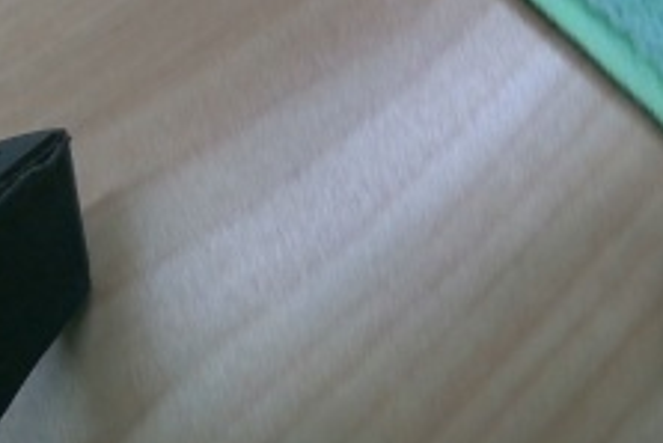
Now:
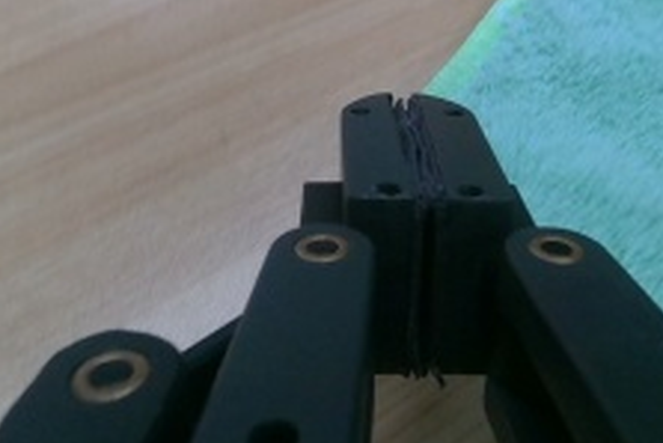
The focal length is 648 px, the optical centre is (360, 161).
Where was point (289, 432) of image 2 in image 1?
on the gripper
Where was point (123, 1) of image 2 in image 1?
out of view
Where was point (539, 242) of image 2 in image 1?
on the gripper
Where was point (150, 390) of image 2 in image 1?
on the gripper
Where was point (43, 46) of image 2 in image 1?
out of view
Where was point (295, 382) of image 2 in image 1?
on the gripper
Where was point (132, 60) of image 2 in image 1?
out of view
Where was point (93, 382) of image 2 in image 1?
on the gripper
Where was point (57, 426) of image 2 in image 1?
on the gripper
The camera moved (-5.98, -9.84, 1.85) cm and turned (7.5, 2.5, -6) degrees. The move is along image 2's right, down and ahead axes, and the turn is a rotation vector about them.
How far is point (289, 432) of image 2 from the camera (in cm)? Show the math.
In image 1: it moves with the camera, so can't triangulate
Depth by eye ≈ 5.3 cm
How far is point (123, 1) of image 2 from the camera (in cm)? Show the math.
In image 1: out of view, so can't triangulate
Depth by eye ≈ 15.3 cm
